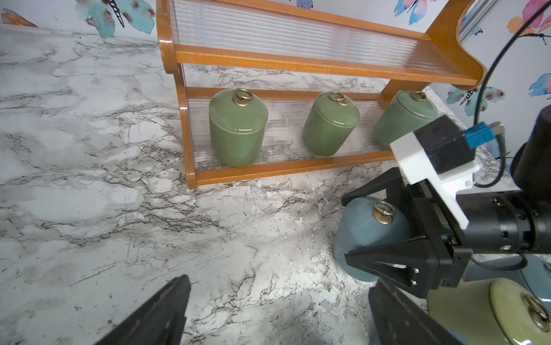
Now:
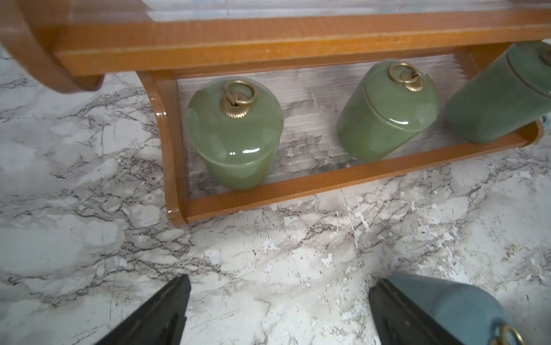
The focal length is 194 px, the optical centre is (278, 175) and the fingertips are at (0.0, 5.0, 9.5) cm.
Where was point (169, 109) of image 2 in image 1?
[187, 108]
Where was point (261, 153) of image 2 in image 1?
[253, 130]
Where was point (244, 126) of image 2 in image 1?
[243, 114]
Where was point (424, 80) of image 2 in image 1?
[348, 100]
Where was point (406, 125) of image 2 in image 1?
[343, 124]
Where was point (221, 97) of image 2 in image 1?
[232, 95]
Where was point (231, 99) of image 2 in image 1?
[239, 95]
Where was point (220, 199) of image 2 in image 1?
[221, 171]
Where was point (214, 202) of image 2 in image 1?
[217, 172]
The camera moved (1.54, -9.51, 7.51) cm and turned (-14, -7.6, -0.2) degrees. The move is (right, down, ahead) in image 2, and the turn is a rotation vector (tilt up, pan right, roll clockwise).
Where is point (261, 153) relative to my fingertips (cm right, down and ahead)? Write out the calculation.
Match in image 1: (253, 130)
Lens distortion: small
With the camera's turn undone = (253, 130) rotated by (14, 7.6, 0.2) degrees = (278, 76)
Parallax in y = 76 - 153 = -77 px
Pixels from centre = 76 - 175 = -99 px
Depth = (focal length · move down - pixels from centre · move ahead) / parallax = (194 · (-9.51) - (-99) · 7.51) / (-77) = (-1844.94 - (-743.49)) / (-77) = -1101.45 / (-77) = 14.3 cm
Right of the camera = (x - centre x) · depth / focal length = (261 - 278) · 14.3 / 194 = -1.3 cm
Down from the camera = (y - centre y) · depth / focal length = (153 - 175) · 14.3 / 194 = -1.6 cm
Offset = (right, down, depth) - fingertips = (-1.3, -1.6, 14.3) - (0.0, 5.0, 9.5) = (-1.3, -6.6, 4.8) cm
Between the fingers? no
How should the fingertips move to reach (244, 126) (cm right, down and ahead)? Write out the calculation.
Match in image 1: (243, 114)
Lens distortion: small
With the camera's turn undone = (243, 114) rotated by (14, 7.6, 0.2) degrees = (267, 58)
Parallax in y = 58 - 126 = -68 px
Pixels from centre = 58 - 175 = -117 px
Depth = (focal length · move down - pixels from centre · move ahead) / parallax = (194 · (-9.51) - (-117) · 7.51) / (-68) = (-1844.94 - (-878.67)) / (-68) = -966.27 / (-68) = 14.2 cm
Right of the camera ≈ -2.5 cm
Down from the camera ≈ -3.3 cm
Offset = (right, down, depth) - fingertips = (-2.5, -3.3, 14.2) - (0.0, 5.0, 9.5) = (-2.5, -8.3, 4.7) cm
Between the fingers? no
